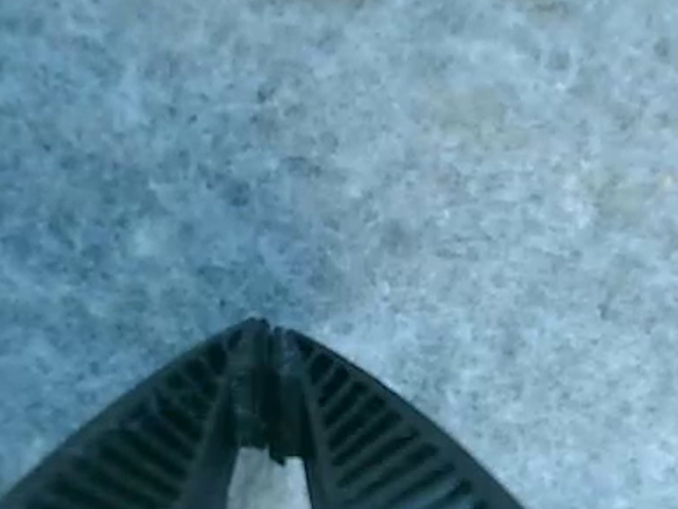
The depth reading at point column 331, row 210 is 128 mm.
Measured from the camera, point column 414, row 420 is 101 mm away.
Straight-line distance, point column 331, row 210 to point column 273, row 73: 24 mm.
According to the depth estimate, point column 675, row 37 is 133 mm from the camera.
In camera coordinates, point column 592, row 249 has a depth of 135 mm.
